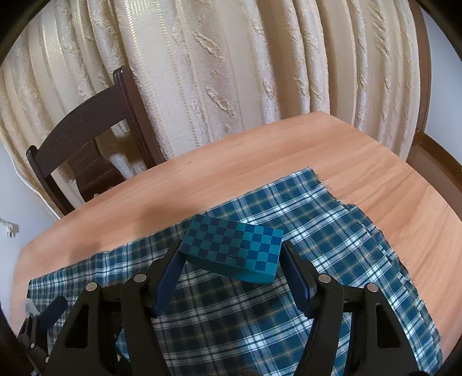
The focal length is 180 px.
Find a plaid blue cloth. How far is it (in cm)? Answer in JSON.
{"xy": [220, 325], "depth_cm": 11.9}
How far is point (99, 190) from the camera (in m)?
0.370
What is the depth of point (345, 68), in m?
0.399
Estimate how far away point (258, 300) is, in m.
0.129
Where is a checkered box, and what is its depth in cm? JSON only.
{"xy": [241, 251], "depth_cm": 9.6}
